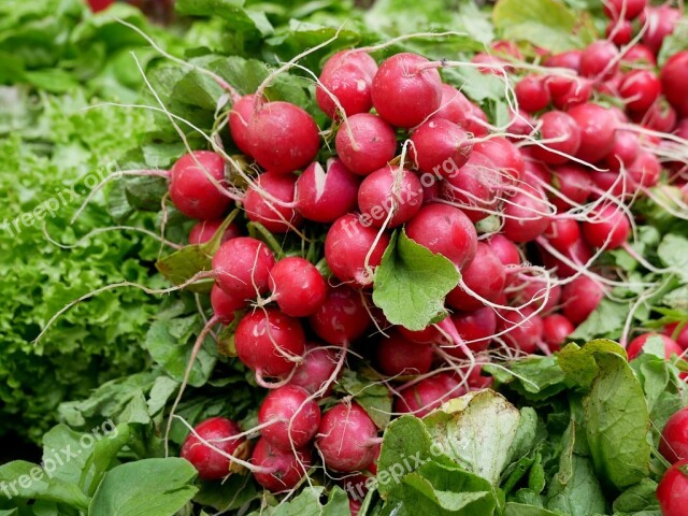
Q1. Any idea how wide the green leaf located at [413, 284] is in mm? Answer in a sentence.
A1. I'd put it at 37 millimeters.

Q2. In this picture, how far from the camera is the green leaf located at [413, 284] in mm? Tell me briefly.
A2. 308 millimeters, roughly.

